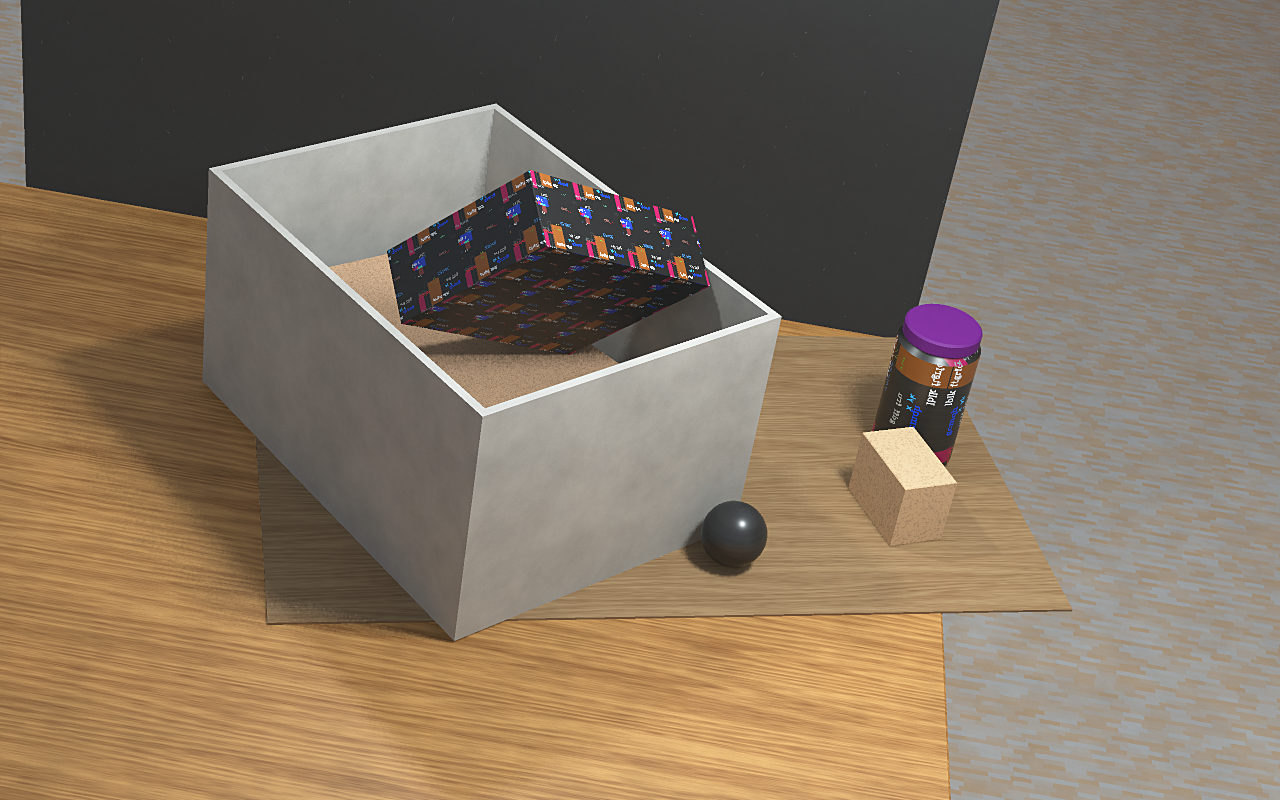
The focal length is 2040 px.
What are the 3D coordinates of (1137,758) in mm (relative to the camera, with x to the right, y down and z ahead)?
(645, 464, 2637)

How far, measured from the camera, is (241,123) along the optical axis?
2.25 metres

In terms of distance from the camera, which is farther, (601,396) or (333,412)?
(333,412)

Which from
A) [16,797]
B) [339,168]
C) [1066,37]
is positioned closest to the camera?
[16,797]

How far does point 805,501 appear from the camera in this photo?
1.83 meters

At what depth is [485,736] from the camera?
1.53 meters

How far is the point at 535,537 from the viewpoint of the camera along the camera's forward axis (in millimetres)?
1606

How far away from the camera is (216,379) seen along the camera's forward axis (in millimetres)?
1820

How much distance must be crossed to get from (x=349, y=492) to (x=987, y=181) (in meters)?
2.46

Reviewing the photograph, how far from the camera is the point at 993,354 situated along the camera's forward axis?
3.40 meters

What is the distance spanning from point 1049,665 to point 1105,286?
1081 millimetres

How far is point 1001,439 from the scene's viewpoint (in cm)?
319.5

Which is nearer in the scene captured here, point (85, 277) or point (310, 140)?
point (85, 277)

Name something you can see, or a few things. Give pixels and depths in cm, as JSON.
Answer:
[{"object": "box", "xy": [546, 265], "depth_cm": 157.3}]

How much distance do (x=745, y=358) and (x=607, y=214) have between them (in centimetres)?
16.5

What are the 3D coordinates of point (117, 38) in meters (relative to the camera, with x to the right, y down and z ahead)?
(-0.567, -0.392, 2.209)

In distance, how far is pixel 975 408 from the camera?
3.26m

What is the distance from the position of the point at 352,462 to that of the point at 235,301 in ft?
0.64
